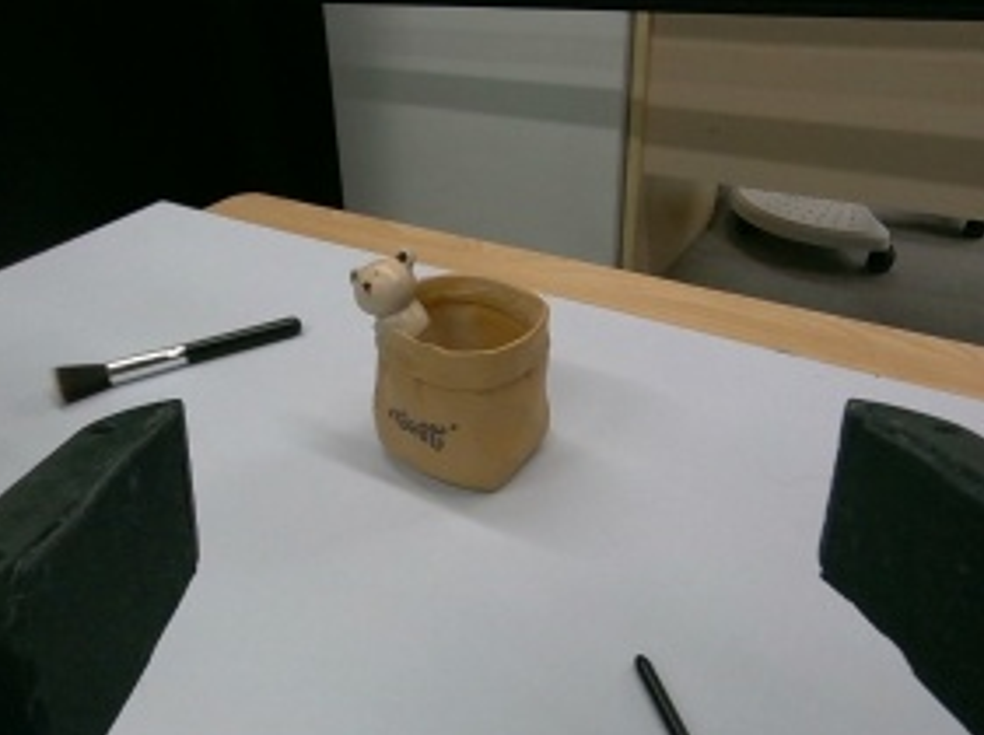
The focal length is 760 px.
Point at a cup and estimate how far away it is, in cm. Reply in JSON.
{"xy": [463, 386], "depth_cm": 31.8}
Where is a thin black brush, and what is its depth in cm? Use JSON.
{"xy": [681, 726], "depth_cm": 24.8}
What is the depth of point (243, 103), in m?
1.611
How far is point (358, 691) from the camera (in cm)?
27.0
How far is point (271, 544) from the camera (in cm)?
33.4
